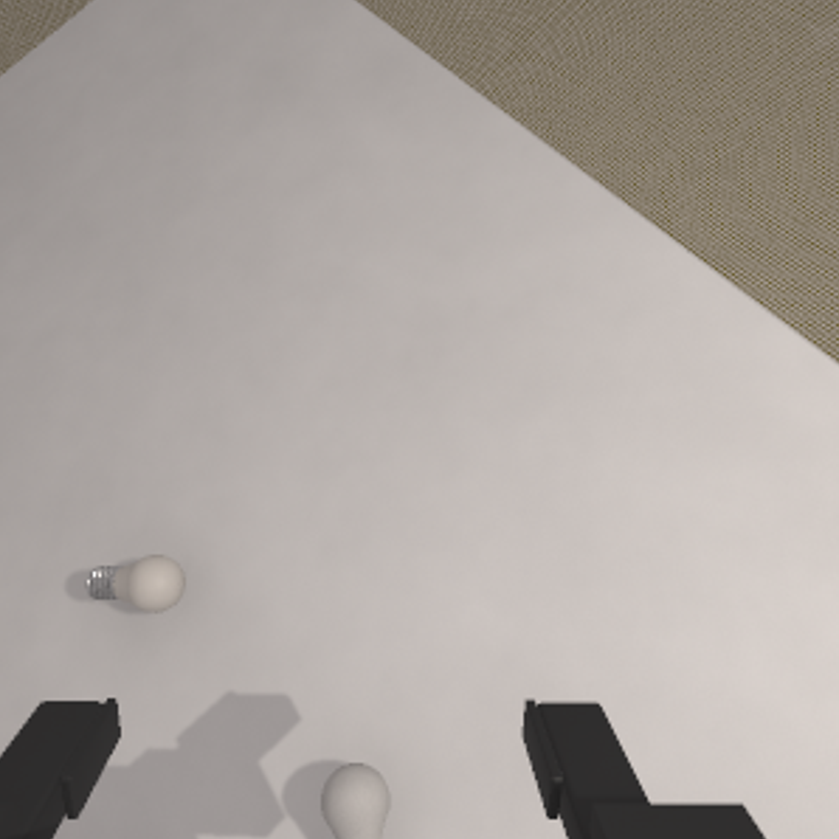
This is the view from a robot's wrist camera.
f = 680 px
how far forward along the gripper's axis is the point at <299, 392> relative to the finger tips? 7.1 inches from the fingertips.
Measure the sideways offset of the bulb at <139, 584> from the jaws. For the bulb at <139, 584>: 3.2 inches to the left.
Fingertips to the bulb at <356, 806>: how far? 3.6 inches.
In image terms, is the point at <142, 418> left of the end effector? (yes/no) yes
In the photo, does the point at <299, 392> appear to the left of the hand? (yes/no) yes
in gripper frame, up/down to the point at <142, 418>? About 0.7 inches up.
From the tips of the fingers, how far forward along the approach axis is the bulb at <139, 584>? That'd be 4.8 inches.
